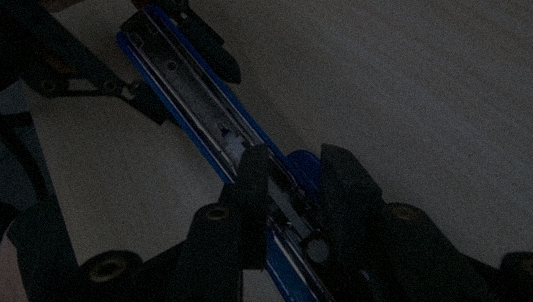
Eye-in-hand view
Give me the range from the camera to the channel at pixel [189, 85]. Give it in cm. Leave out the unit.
11.2
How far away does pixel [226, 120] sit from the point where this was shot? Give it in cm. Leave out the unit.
11.0
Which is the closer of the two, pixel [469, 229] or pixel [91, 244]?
pixel [469, 229]
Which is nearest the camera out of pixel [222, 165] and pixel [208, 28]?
pixel [222, 165]
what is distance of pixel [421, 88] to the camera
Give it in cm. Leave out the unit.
14.3
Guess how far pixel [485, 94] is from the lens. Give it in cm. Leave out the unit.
13.3
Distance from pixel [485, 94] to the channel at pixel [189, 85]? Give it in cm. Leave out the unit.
13.5
